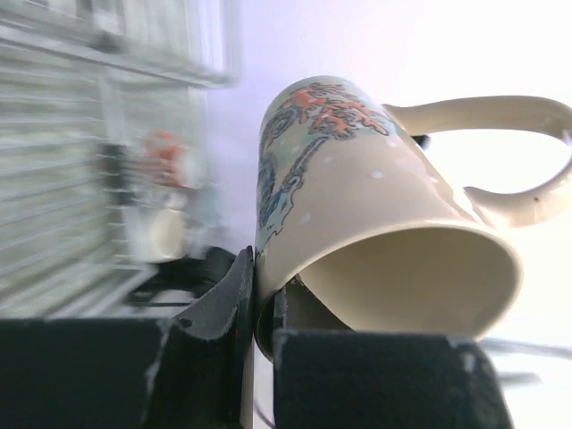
[INFO] range to the point at x=528, y=69: 701 mm
[INFO] the point at x=312, y=67 z distance from camera: 780 mm
[INFO] range to the point at x=77, y=241: 478 mm
[INFO] viewer distance to the point at x=189, y=58: 763 mm
[INFO] true distance the point at x=528, y=69 to the point at x=255, y=196: 653 mm
